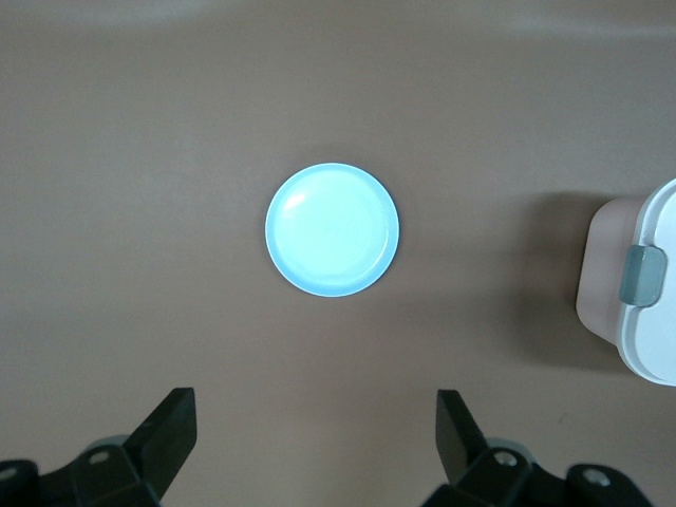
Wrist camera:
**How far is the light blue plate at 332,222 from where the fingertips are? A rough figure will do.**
0.43 m

